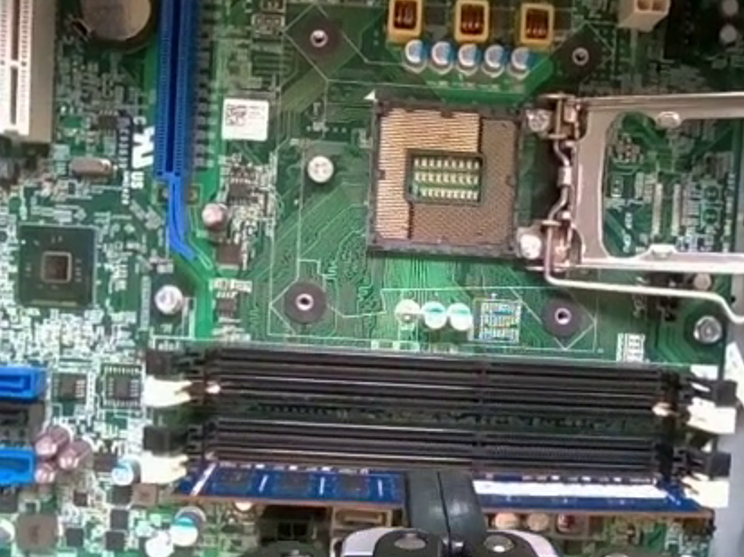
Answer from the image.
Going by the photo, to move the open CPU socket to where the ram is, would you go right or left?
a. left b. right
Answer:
b
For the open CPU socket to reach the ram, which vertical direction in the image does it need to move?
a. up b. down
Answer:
b
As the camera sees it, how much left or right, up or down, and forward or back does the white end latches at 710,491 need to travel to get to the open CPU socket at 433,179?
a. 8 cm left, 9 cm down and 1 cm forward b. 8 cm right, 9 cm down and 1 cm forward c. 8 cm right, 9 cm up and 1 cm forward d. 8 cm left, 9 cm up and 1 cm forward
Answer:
d
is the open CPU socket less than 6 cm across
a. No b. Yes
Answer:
b
